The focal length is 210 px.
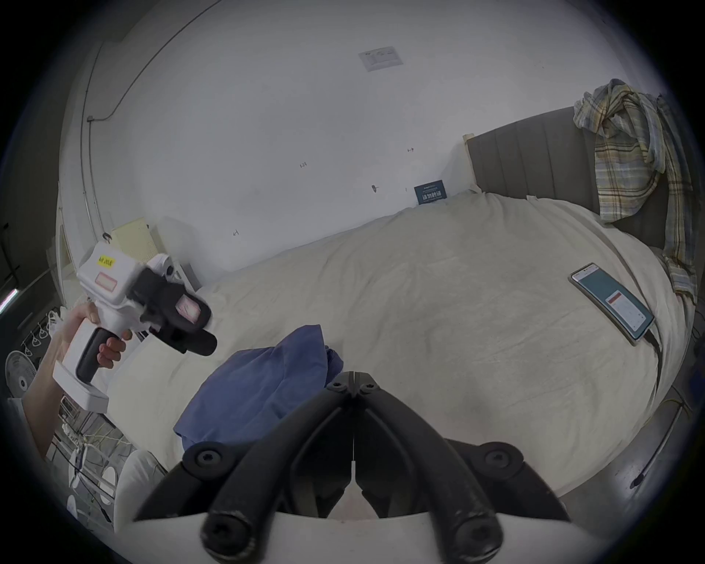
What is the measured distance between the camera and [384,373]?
0.236 metres

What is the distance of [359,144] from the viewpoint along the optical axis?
0.997 m

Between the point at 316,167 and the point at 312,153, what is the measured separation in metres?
0.089

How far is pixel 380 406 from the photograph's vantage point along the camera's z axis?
7.5 centimetres

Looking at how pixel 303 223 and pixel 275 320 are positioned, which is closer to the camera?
pixel 275 320

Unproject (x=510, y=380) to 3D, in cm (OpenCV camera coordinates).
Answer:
(16.1, 10.0, 15.8)

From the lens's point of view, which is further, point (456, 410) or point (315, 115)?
point (315, 115)

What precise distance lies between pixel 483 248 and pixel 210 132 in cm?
168.2

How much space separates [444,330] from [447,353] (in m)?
0.038

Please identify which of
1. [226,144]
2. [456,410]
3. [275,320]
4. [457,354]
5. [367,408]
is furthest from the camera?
[226,144]

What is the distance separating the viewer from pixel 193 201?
1.199 metres

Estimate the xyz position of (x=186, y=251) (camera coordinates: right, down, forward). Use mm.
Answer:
(-1404, -261, 1390)

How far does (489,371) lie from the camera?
0.179 metres

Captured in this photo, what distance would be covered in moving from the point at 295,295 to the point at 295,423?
1.591 ft

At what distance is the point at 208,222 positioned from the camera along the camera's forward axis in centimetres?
126.7

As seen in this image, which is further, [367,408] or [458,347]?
[458,347]

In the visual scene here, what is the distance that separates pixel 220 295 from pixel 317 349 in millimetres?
805

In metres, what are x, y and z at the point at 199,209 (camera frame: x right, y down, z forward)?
(-1.140, -0.543, 1.225)

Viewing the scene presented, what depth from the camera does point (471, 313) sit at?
0.854 ft

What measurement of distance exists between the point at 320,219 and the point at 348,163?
367mm

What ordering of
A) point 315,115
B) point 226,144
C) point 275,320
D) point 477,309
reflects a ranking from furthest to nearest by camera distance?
point 226,144 → point 315,115 → point 275,320 → point 477,309

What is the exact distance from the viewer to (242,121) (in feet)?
3.102

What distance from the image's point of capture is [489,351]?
0.199 metres
